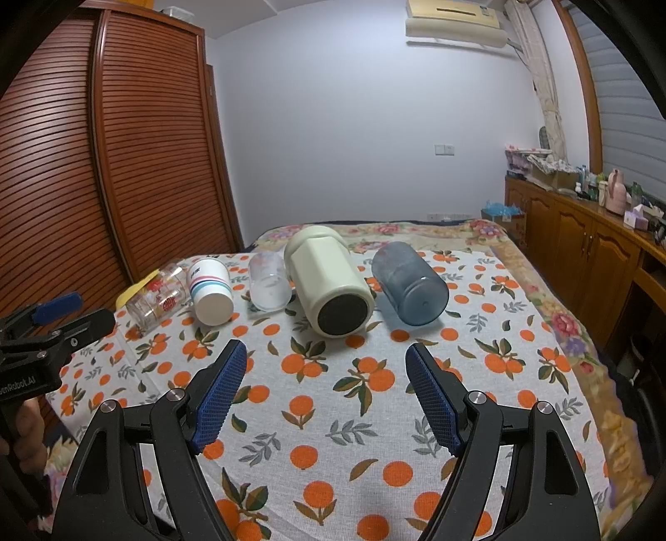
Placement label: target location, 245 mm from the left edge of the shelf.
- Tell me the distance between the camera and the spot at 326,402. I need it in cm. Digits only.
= 20.2
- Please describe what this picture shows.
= A gripper with two blue-padded jaws faces several cylindrical containers lying on a patterned cloth spread over a bed, in a room with wooden furniture and a pale wall.
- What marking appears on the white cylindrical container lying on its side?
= Coloured stripes around it.
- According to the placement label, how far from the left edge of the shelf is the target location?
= 245 mm
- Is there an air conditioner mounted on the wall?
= Yes, an air conditioner is mounted high on the wall.
